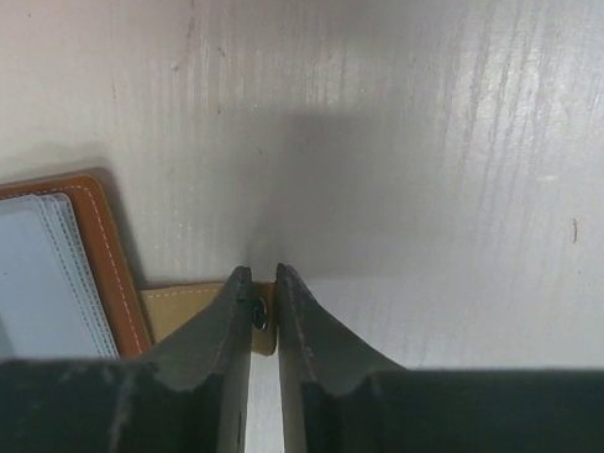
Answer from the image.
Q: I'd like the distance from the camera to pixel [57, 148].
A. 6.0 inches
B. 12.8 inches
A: A
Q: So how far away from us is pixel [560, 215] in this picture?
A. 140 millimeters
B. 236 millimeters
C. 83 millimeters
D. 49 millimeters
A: A
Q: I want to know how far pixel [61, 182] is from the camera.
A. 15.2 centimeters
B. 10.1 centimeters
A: A
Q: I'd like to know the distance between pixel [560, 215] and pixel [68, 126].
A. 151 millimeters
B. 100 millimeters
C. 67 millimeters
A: A
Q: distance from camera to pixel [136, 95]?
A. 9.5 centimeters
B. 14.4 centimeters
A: B
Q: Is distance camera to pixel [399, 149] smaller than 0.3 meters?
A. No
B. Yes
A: B
